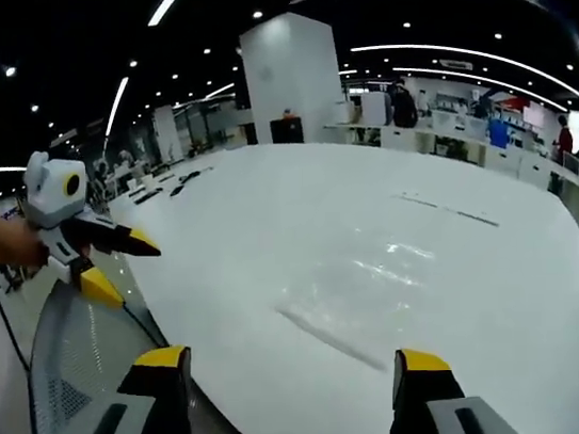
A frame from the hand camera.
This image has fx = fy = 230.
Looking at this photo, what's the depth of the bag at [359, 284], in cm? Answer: Approximately 29.7 cm.
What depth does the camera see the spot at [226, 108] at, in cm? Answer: 584.9 cm from the camera.
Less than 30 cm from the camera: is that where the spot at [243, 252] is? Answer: no
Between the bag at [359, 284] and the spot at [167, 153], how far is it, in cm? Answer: Around 644.7 cm, point to point.
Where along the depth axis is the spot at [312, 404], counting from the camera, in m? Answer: 0.158 m from the camera.
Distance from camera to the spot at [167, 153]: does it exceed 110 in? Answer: yes
